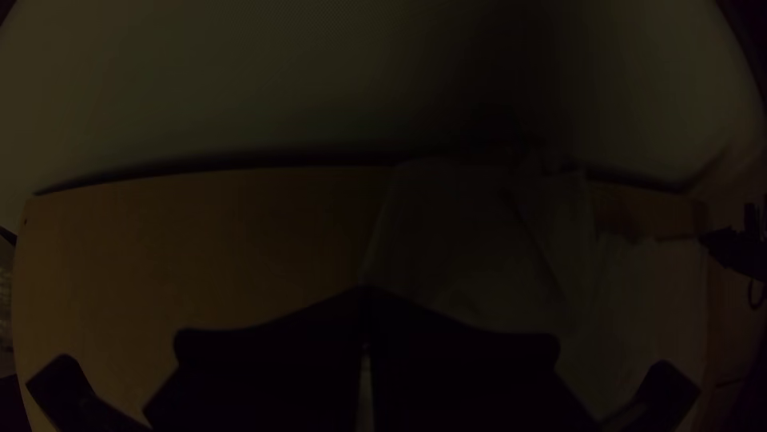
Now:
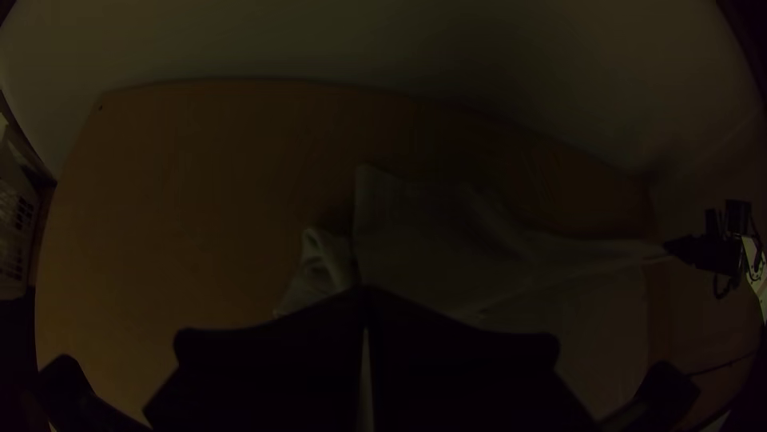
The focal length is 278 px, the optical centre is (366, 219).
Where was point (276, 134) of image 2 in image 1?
[184, 289]
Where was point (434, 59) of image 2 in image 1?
[484, 70]
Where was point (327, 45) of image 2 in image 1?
[247, 75]
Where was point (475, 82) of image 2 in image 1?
[555, 108]
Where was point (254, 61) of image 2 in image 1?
[147, 130]
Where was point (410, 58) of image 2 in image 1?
[434, 71]
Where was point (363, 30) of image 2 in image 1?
[315, 26]
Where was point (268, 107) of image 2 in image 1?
[170, 225]
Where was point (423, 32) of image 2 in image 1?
[458, 11]
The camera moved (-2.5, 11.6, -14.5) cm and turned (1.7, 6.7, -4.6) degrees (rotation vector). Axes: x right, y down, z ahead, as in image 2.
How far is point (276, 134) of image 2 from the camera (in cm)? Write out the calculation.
Match in image 1: (184, 289)
Lens distortion: too large to triangulate
Depth by eye ≈ 25.2 cm
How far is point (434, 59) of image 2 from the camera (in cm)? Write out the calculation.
Match in image 1: (484, 70)
Lens distortion: too large to triangulate
Depth by eye ≈ 27.8 cm
